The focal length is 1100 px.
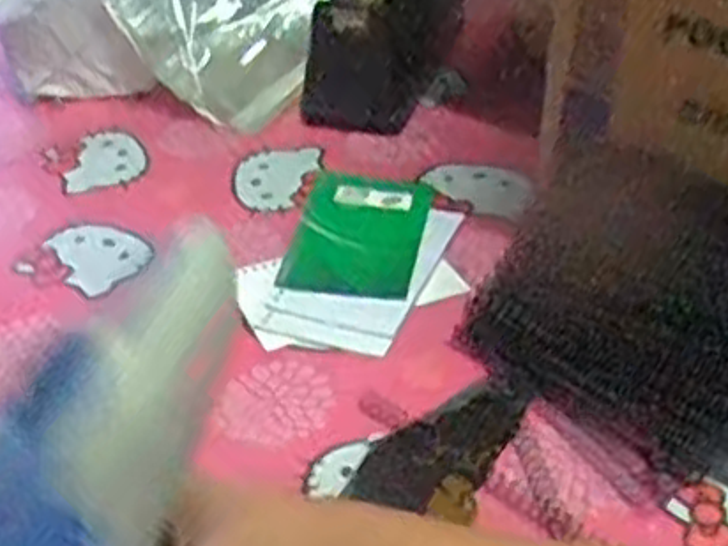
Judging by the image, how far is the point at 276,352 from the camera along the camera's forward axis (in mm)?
621

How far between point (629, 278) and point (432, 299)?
17.1cm

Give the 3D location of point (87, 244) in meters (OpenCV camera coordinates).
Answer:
(-0.181, -0.019, 0.709)

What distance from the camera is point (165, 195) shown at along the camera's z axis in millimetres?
758

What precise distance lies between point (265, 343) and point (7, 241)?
211 mm

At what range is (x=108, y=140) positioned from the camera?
81.7 centimetres

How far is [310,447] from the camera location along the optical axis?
0.555 m

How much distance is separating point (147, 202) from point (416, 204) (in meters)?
0.185

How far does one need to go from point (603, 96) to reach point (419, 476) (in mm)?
269

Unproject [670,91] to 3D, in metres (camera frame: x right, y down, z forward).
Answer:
(0.171, -0.101, 0.636)

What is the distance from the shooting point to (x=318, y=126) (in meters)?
0.830

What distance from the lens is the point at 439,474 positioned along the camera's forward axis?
0.537m

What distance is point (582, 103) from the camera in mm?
688

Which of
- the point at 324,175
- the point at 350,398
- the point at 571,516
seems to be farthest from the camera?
the point at 324,175

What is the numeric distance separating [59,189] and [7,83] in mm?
168

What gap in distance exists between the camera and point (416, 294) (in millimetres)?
646

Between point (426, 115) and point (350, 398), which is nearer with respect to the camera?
point (350, 398)

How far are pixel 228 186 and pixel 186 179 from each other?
33 millimetres

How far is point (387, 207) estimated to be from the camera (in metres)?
0.726

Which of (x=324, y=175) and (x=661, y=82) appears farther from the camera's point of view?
(x=324, y=175)

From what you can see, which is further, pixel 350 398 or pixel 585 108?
pixel 585 108

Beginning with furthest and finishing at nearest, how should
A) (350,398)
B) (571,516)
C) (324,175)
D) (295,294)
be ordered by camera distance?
1. (324,175)
2. (295,294)
3. (350,398)
4. (571,516)

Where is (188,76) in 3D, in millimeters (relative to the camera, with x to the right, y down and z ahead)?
(-134, -149, 837)
